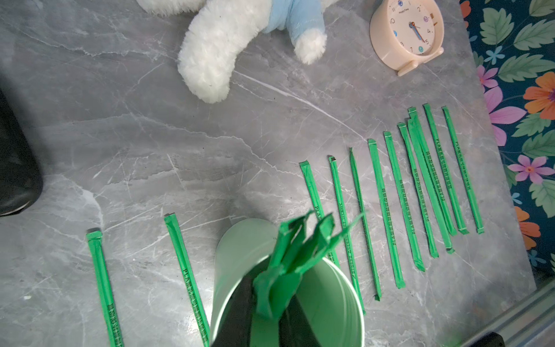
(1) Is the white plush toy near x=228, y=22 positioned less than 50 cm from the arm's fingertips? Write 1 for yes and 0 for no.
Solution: 1
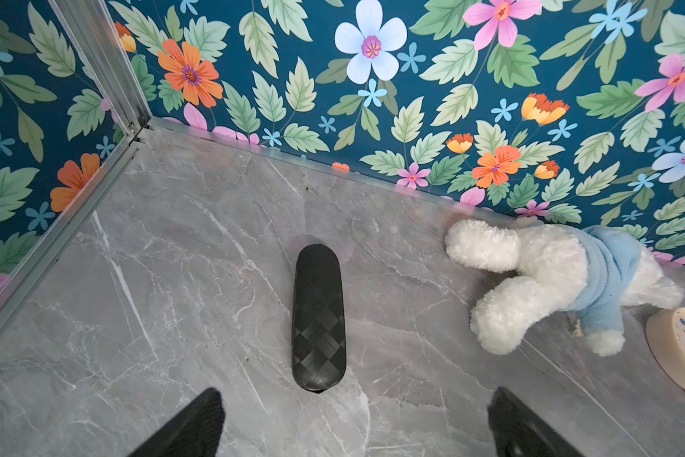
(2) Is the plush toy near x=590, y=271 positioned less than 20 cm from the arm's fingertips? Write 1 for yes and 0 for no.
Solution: 0
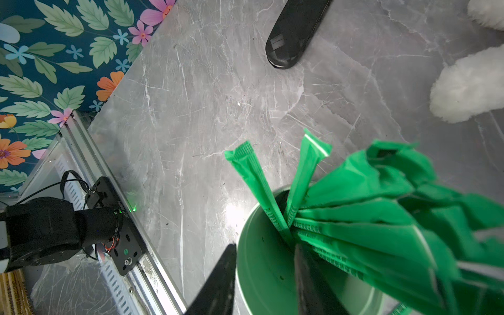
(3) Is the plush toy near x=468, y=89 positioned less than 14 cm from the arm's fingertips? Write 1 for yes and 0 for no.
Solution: 0
